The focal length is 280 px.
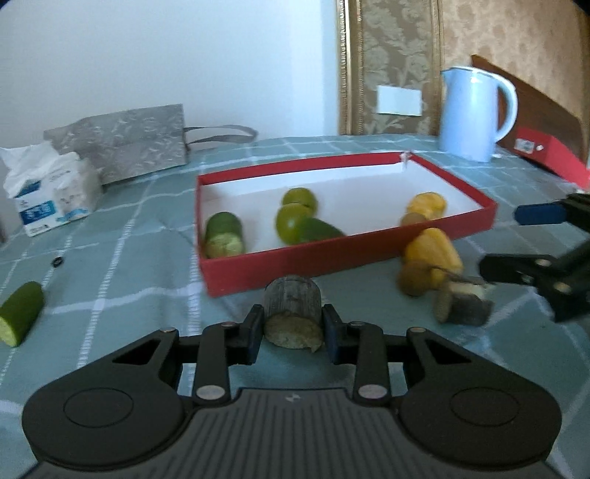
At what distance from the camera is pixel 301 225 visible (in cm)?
22.0

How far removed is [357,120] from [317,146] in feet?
0.874

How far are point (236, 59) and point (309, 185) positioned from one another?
0.557 meters

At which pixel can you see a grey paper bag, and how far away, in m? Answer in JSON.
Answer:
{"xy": [122, 144], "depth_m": 0.408}

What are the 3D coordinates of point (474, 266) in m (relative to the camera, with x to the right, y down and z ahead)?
(0.169, 0.020, 0.218)

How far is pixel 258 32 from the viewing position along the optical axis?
0.613 m

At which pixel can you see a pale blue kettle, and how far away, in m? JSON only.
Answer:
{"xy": [475, 114], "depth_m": 0.501}

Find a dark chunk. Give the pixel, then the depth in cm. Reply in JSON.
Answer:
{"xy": [464, 306], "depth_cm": 14.4}

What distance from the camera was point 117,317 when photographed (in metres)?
0.176

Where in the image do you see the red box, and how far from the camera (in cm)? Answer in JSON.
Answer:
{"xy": [332, 255], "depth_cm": 20.3}

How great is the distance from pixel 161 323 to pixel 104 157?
1.301 ft

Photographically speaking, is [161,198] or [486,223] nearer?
[486,223]

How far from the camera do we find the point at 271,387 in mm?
136

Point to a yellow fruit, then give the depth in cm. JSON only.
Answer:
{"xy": [423, 205], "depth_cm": 27.5}

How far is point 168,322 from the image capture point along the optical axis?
175mm

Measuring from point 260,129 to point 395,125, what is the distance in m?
0.433

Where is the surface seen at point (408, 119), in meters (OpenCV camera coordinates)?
(0.381, -0.417, 0.789)

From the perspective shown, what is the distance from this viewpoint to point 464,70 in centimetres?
46.3

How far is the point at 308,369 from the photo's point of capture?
14.5cm

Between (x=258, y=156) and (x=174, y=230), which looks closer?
(x=174, y=230)

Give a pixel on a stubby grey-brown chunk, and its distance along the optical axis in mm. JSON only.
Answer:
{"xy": [292, 313], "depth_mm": 130}

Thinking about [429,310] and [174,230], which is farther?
[174,230]

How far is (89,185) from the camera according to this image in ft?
1.089
